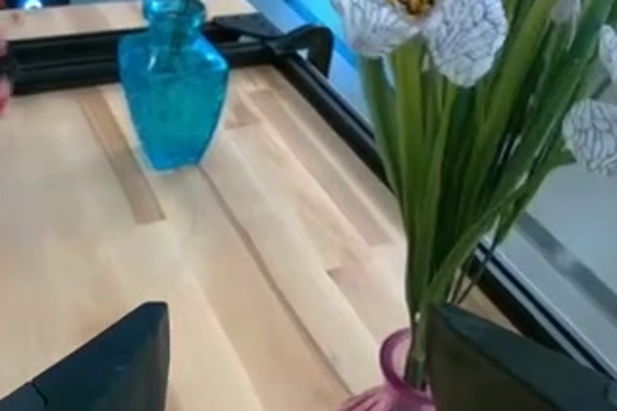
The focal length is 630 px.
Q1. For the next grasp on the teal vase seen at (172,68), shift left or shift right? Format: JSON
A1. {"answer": "left"}

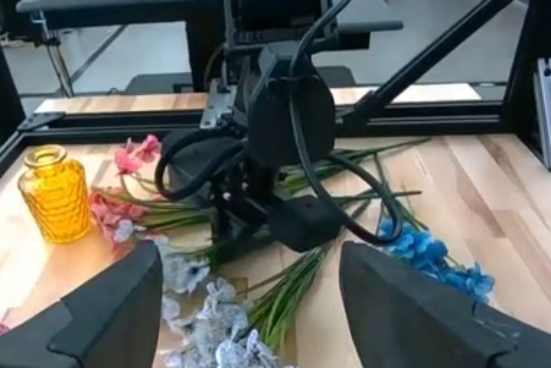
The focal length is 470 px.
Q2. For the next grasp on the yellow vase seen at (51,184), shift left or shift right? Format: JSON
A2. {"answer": "left"}

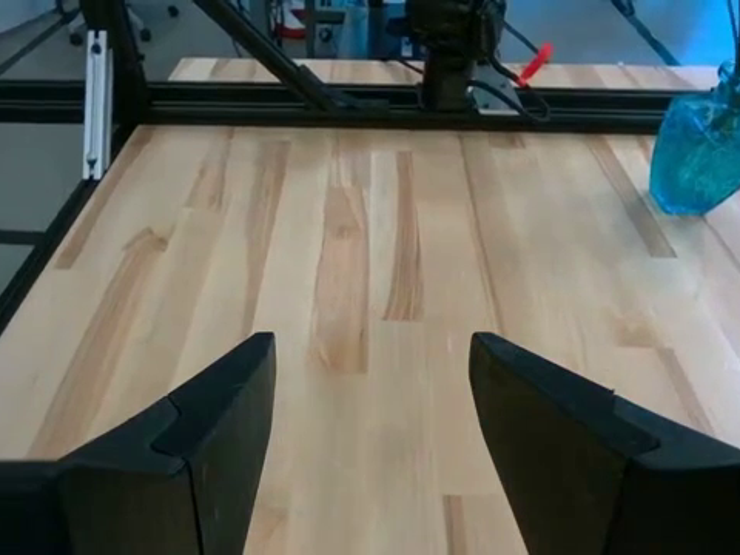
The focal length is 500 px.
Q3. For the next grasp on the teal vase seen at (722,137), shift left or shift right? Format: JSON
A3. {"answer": "right"}

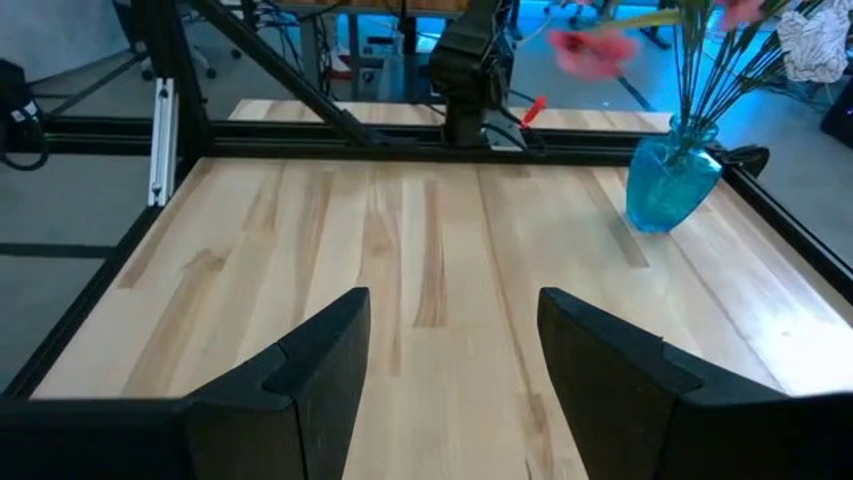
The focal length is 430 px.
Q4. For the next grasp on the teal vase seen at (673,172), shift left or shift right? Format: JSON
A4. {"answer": "right"}

